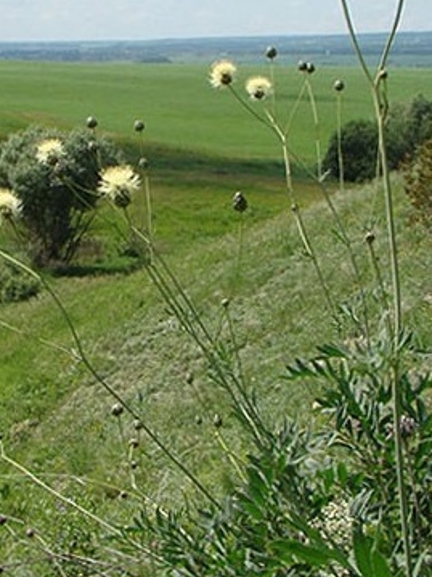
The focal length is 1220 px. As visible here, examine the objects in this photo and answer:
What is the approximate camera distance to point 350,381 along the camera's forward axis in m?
3.86

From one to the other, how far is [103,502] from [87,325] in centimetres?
1489

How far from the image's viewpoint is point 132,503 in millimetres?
8246

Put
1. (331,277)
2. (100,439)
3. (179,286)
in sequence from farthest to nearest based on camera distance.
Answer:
1. (331,277)
2. (100,439)
3. (179,286)

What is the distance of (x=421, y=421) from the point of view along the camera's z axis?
3.63 m

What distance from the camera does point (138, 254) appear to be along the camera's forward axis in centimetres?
373

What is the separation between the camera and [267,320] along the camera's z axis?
56.8ft

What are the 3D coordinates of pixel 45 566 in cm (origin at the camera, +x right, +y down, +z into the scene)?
(-99, 160, 716)

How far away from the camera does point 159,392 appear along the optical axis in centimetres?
1582

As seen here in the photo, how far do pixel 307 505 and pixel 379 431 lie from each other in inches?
17.8

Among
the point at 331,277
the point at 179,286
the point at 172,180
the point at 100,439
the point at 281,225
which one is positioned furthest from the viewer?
the point at 172,180

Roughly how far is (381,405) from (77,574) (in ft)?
9.33

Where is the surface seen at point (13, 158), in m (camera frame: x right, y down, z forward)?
(-6.74, -4.32, 40.05)

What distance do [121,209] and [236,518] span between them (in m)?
0.97

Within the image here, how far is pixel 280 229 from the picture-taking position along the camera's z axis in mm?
25106

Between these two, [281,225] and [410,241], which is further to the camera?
[281,225]

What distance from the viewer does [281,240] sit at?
900 inches

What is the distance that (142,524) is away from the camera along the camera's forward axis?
382 cm

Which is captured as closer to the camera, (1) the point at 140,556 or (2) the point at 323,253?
(1) the point at 140,556

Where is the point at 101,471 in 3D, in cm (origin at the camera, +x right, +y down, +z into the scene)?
(-109, 174, 1178)

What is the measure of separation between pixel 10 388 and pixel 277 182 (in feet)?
196

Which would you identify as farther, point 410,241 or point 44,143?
point 410,241

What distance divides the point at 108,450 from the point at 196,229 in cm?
4157
